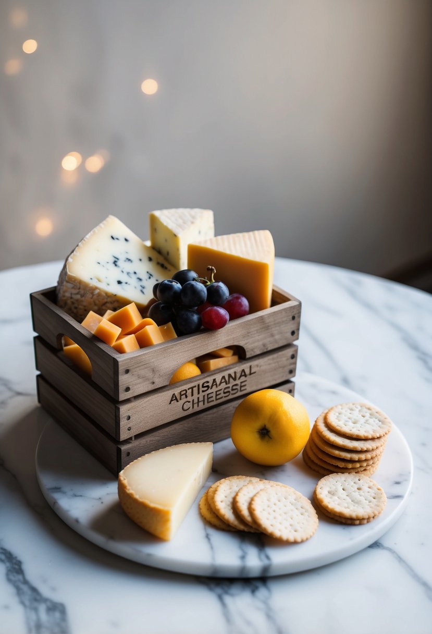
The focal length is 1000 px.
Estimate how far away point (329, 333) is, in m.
1.114
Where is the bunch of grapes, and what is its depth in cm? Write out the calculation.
Pixel: (195, 303)
Edges: (155, 298), (248, 305)
Size in the image = √((248 - 155)² + (305 - 298)²) = 93 px
Real size ≈ 8.2 cm
Depth = focal length × real size / size in the image = 1000 × 8.2 / 93 = 88.2 cm
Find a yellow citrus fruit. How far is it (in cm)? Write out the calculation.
Pixel: (270, 427)
Edges: (231, 433), (309, 422)
Size in the image = √((309 - 231)² + (433 - 422)²) = 79 px
Real size ≈ 6.7 cm
Depth = focal length × real size / size in the image = 1000 × 6.7 / 79 = 84.8 cm
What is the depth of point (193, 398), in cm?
88.0
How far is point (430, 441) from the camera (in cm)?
92.1
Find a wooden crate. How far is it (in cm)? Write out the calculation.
Pixel: (146, 373)
Edges: (40, 395), (296, 360)
Size in the image = √((296 - 40)² + (395 - 360)²) = 258 px
Real size ≈ 22.9 cm
Depth = focal length × real size / size in the image = 1000 × 22.9 / 258 = 88.8 cm
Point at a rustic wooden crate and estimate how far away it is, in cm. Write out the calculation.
Pixel: (165, 353)
Edges: (38, 334), (296, 334)
Size in the image = 296 - 38 = 258 px
Real size ≈ 22.5 cm
Depth = focal length × real size / size in the image = 1000 × 22.5 / 258 = 87.2 cm
